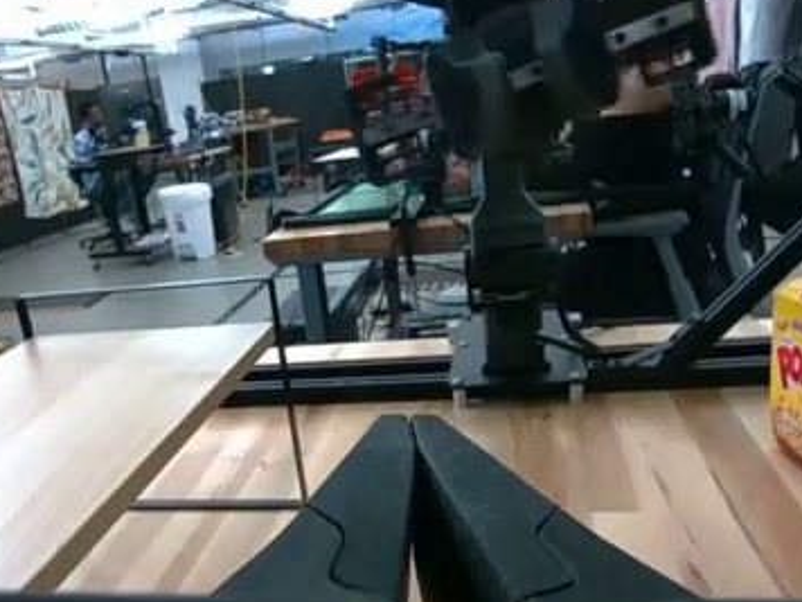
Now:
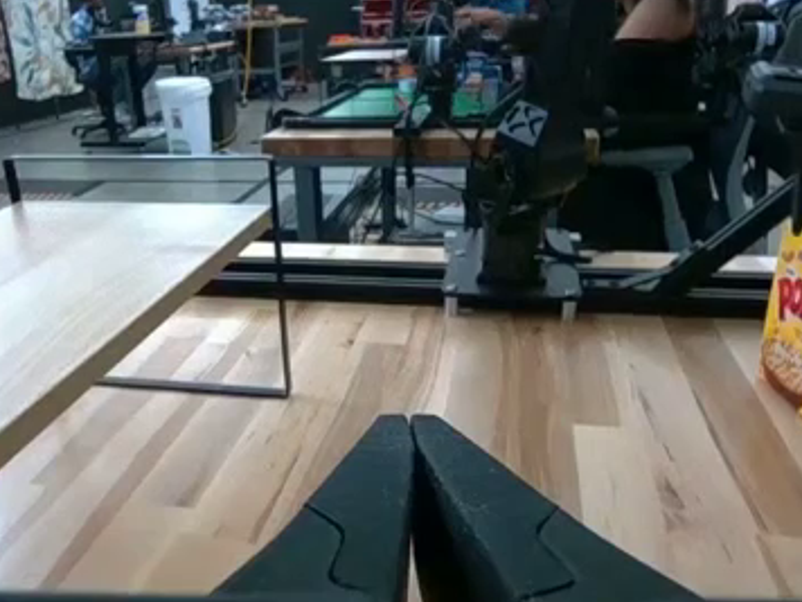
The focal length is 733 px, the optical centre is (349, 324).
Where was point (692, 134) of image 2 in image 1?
[684, 198]
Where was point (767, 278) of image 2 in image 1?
[768, 345]
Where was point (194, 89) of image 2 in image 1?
[195, 194]
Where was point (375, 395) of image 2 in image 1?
hidden
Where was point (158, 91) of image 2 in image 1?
[161, 199]
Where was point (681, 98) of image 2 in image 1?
[665, 168]
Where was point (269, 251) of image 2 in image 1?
[275, 358]
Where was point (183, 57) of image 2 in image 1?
[183, 165]
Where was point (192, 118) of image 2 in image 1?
[195, 222]
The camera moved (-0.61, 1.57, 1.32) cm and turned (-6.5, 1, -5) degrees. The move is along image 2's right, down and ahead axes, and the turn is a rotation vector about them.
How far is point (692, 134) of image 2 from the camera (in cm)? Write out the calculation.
Match in image 1: (684, 198)
Lens distortion: small
Corrected for the turn = (684, 198) rotated by (6.5, -1, 5) degrees = (690, 142)
Disparity in y = 142 - 134 = 8 px, too small to triangulate
Depth by eye ~ 165.2 cm
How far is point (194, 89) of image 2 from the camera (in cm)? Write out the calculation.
Match in image 1: (195, 194)
Lens distortion: small
Corrected for the turn = (195, 194) rotated by (6.5, -1, 5) degrees = (193, 91)
Disparity in y = 91 - 89 = 2 px, too small to triangulate
Depth by eye ~ 495.9 cm
